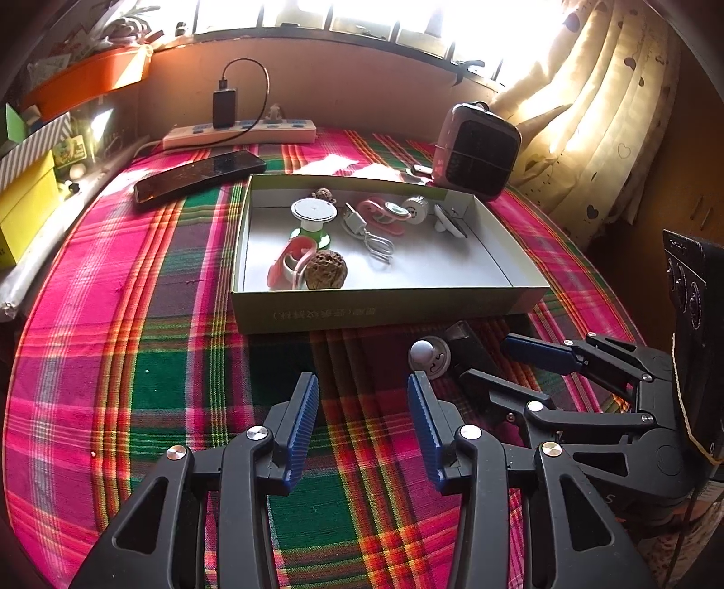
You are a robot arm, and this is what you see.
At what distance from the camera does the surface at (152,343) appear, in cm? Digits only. 13.5
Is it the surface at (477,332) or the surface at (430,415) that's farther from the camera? surface at (477,332)
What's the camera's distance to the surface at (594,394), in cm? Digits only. 18.2
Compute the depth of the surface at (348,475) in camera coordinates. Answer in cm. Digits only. 11.9
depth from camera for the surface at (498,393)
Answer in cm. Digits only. 12.4
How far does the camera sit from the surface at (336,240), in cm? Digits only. 22.7
